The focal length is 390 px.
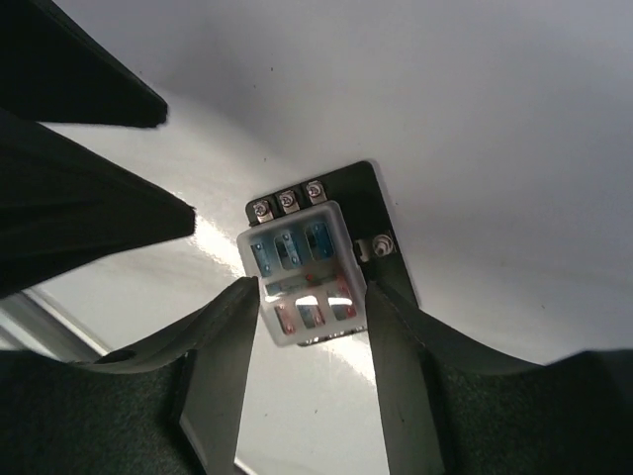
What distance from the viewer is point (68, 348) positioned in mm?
256

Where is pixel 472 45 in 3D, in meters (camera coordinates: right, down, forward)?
(0.069, -0.089, 0.175)

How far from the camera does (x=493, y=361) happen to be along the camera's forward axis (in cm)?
7.1

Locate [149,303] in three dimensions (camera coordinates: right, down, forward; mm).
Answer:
(-103, 39, 236)

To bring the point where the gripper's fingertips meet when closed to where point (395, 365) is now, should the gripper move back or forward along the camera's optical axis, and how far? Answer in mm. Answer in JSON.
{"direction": "back", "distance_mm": 50}

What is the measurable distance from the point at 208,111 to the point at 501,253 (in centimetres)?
16.7

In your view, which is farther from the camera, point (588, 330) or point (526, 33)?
point (588, 330)

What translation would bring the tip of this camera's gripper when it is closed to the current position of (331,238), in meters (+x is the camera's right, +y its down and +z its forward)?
(0.011, -0.018, 0.029)

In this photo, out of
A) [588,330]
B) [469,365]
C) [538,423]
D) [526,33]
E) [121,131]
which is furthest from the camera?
[121,131]

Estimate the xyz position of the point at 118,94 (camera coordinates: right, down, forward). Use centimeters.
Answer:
(-8.8, -6.4, 16.8)

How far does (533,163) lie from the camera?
0.180 meters

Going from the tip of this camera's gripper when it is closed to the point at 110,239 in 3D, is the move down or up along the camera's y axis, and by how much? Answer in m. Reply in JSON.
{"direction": "up", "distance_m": 0.018}

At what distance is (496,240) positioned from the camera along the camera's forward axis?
0.190 m

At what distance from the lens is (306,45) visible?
188mm

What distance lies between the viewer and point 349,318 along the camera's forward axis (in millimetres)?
179

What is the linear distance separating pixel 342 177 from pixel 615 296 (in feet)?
0.471

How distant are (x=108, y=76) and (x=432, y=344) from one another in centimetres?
16.5

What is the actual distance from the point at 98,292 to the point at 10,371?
23.7 centimetres

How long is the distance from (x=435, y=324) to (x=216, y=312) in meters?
0.057

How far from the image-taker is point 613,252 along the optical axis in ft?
0.593

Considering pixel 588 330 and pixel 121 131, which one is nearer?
pixel 588 330

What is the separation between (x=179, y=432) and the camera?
0.213ft

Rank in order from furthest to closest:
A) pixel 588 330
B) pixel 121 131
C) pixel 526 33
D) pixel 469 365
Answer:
pixel 121 131
pixel 588 330
pixel 526 33
pixel 469 365

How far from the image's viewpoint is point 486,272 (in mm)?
194

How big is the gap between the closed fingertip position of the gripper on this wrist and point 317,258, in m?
0.032

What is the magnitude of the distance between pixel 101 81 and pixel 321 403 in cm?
19.8
